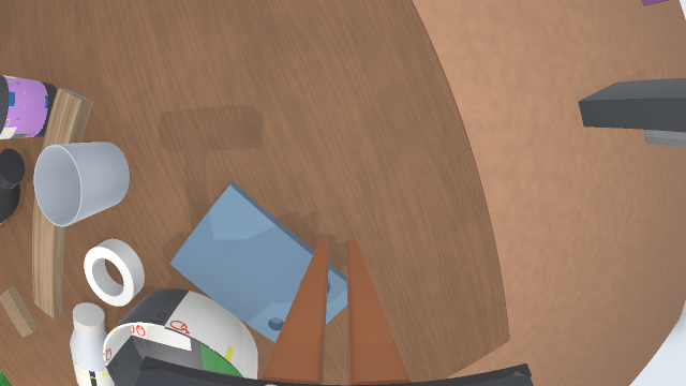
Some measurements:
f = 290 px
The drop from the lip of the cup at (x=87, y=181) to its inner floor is 5.2 cm.
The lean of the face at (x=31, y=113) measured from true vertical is 0 degrees.
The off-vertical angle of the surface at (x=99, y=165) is 0 degrees.
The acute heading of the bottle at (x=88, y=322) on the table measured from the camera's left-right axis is 68 degrees.
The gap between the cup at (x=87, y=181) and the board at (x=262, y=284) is 5.9 cm.
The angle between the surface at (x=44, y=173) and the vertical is 0 degrees.
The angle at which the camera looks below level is 77 degrees.
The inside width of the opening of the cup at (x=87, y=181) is 4.7 cm.
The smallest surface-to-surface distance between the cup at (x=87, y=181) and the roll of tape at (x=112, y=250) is 2.6 cm.
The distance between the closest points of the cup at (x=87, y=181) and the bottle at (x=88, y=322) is 9.1 cm.
